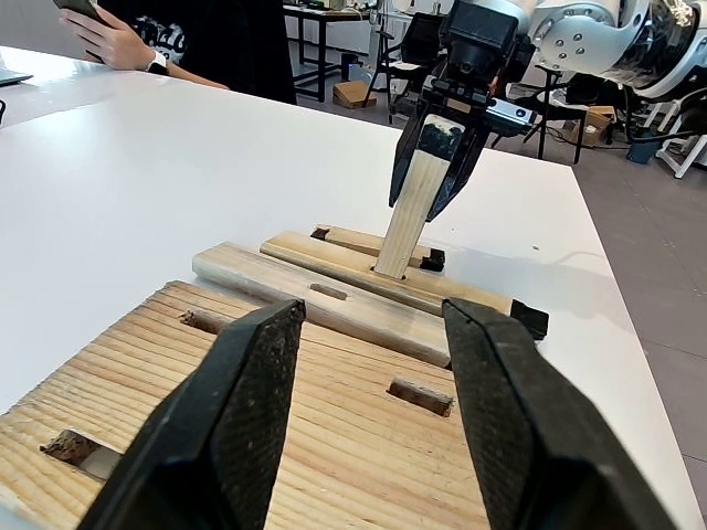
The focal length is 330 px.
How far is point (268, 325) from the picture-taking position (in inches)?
3.02

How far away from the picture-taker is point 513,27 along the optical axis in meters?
0.183

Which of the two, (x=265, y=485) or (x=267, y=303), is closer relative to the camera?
(x=265, y=485)

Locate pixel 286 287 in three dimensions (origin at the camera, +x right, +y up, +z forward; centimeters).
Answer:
(-5.7, -0.1, 25.2)

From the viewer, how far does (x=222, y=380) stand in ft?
0.200

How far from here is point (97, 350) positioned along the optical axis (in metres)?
0.190

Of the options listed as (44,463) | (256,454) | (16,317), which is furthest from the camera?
(16,317)

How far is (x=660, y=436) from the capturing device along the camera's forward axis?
0.222m

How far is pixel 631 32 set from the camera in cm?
23.6

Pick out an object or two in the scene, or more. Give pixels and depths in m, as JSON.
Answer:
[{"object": "short wooden crossbar", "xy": [408, 215], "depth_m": 0.245}]

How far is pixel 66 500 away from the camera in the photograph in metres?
0.134

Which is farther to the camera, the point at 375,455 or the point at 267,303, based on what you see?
the point at 267,303

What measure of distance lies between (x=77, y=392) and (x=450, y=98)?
10.75 inches

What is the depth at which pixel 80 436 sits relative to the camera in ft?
0.523

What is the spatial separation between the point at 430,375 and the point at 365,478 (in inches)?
2.89

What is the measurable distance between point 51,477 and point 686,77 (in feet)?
1.506

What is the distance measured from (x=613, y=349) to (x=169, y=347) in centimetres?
33.2

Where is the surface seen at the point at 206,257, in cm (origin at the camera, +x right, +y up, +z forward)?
(-12.5, 2.2, 26.6)
